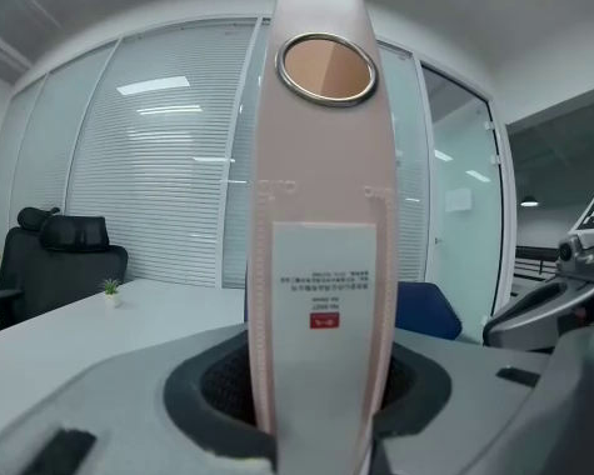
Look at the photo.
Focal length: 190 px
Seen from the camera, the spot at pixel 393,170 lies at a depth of 5.9 cm.
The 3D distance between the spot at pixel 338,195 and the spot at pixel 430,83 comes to 185.4 cm.
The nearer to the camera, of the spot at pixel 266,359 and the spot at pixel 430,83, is the spot at pixel 266,359.
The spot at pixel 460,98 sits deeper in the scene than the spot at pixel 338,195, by 100.7 cm.
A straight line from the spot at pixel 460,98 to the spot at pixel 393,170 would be 209.4 cm long.
